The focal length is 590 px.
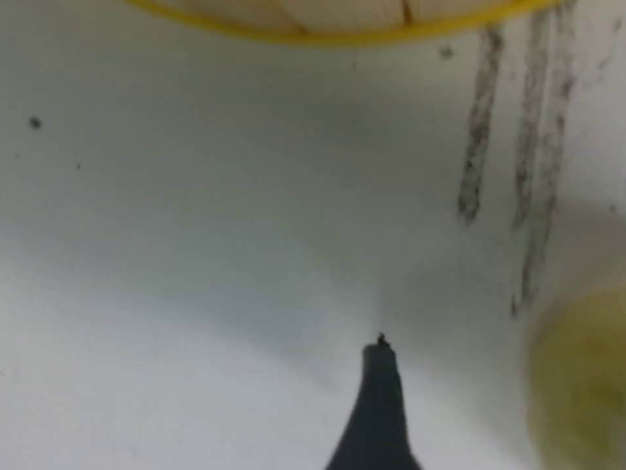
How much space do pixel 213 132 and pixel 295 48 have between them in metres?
0.026

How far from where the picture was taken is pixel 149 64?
136 mm

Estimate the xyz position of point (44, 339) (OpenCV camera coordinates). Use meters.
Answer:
(-0.071, 0.027, 0.154)

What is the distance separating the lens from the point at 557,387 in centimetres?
12.5

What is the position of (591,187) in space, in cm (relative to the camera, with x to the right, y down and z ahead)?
(5.6, -0.9, 12.1)

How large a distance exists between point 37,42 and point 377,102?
8.2 centimetres

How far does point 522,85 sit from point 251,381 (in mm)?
90

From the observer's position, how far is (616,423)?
11.8 centimetres

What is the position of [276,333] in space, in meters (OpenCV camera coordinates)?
(-0.009, 0.024, 0.140)

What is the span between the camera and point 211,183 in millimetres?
137

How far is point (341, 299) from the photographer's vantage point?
0.136 m

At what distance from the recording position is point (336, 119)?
0.129m

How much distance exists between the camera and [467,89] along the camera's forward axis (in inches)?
4.82

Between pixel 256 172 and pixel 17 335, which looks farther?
pixel 17 335

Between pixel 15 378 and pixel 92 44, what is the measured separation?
0.091m

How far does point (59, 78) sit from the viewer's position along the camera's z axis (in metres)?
0.141

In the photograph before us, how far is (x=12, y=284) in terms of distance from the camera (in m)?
0.154

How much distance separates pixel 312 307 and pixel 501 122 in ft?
0.188

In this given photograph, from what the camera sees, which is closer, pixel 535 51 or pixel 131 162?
pixel 535 51

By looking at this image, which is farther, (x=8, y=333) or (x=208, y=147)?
(x=8, y=333)

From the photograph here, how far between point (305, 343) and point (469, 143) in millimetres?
58
